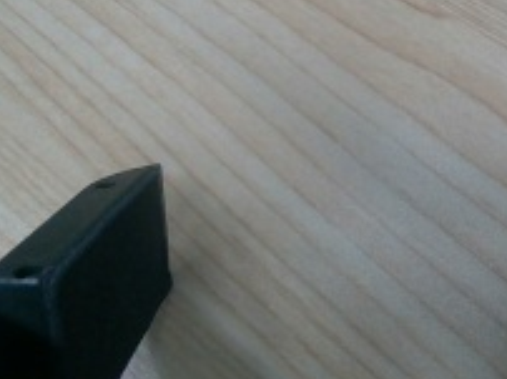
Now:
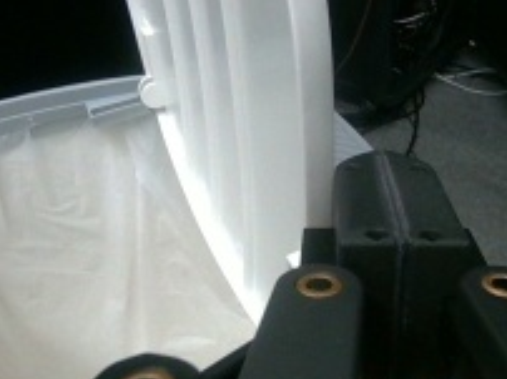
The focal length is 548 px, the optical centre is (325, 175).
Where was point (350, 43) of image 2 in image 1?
out of view
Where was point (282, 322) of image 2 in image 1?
on the gripper
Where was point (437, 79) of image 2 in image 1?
out of view
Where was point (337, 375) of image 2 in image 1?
on the gripper
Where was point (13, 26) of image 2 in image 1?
out of view
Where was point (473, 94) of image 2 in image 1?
out of view
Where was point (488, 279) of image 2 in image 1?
on the gripper
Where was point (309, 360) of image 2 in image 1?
on the gripper
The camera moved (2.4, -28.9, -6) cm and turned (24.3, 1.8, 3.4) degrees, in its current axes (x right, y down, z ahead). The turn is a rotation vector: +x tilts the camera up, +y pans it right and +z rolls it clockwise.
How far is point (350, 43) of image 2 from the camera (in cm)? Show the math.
In image 1: out of view, so can't triangulate
Estimated depth ≈ 152.7 cm
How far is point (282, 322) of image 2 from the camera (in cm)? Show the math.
In image 1: it moves with the camera, so can't triangulate
Estimated depth ≈ 6.5 cm
